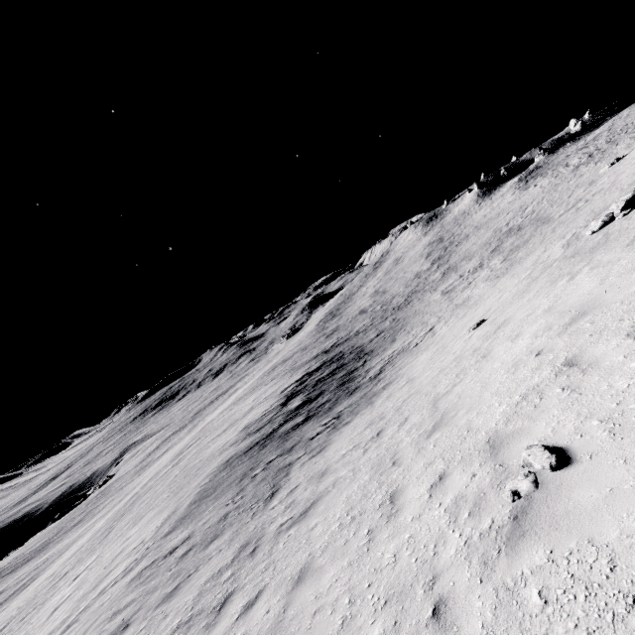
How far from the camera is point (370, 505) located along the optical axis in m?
6.48

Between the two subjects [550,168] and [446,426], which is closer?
[446,426]

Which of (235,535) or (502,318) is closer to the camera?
(235,535)

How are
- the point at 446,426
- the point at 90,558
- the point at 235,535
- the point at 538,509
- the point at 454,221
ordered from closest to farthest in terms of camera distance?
the point at 538,509, the point at 446,426, the point at 235,535, the point at 90,558, the point at 454,221

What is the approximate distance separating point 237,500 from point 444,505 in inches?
381

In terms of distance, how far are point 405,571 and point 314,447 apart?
9.18 m

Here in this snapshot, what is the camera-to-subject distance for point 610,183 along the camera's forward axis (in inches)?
923

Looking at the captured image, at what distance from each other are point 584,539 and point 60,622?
19042mm

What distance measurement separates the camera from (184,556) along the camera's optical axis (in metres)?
10.2

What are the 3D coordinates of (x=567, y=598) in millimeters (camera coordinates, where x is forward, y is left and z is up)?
(2672, -2100, -2367)

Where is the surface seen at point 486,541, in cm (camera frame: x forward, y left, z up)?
(377, -201, -265)

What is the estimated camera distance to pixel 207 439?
2942 centimetres

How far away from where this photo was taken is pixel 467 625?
3074mm

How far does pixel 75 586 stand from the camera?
54.4ft

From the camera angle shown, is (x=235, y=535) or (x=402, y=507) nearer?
(x=402, y=507)

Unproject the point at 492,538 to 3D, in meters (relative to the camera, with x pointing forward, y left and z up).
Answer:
(3.74, -2.06, -2.60)

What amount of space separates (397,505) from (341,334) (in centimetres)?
4135

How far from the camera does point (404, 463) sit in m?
7.20

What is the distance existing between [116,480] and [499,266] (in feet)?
252

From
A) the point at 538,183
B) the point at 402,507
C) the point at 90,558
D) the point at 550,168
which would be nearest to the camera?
the point at 402,507

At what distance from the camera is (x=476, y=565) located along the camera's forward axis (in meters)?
3.58

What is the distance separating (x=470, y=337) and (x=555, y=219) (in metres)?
22.0

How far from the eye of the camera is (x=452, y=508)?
471cm
